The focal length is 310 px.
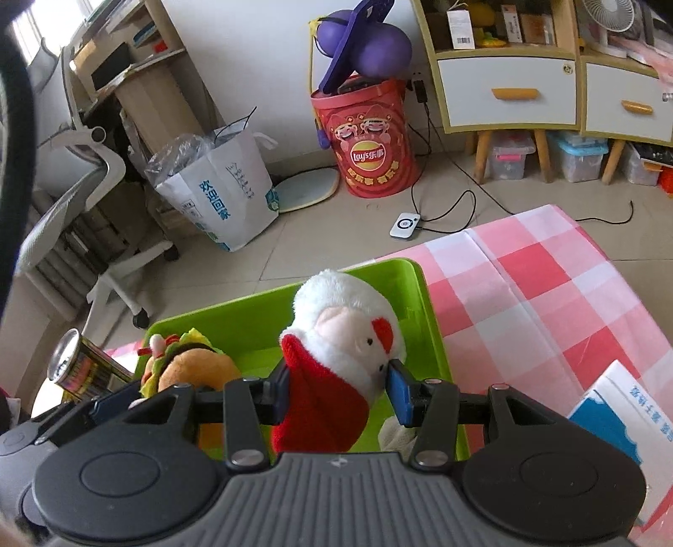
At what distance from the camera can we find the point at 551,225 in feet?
0.889

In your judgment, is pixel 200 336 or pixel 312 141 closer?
pixel 200 336

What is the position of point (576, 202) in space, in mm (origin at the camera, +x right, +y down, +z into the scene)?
(658, -248, 661)

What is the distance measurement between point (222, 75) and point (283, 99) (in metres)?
0.262

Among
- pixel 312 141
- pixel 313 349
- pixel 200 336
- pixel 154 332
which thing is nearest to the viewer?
pixel 313 349

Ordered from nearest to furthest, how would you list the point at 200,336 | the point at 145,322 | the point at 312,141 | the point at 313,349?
the point at 313,349 → the point at 200,336 → the point at 145,322 → the point at 312,141

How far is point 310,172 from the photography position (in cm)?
113.5

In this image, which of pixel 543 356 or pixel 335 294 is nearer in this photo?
pixel 335 294

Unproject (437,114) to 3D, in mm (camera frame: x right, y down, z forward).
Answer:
(303, -548, 825)

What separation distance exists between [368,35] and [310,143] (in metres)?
0.539

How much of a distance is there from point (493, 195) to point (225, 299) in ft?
2.663

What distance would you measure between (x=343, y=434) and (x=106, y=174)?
1.083 m

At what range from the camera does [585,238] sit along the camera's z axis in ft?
0.807

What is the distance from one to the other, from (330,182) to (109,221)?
1118 mm

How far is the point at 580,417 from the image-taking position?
84mm

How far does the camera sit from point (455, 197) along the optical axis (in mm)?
808

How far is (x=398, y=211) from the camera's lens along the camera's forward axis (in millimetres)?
849

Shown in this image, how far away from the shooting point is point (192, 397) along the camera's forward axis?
8.1cm

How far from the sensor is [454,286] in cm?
26.5

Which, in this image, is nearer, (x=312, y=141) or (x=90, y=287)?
(x=312, y=141)

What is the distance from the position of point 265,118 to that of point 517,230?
1038 mm

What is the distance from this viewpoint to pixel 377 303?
14.0 centimetres

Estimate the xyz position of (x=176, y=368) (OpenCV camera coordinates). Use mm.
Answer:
(-101, 47, 172)
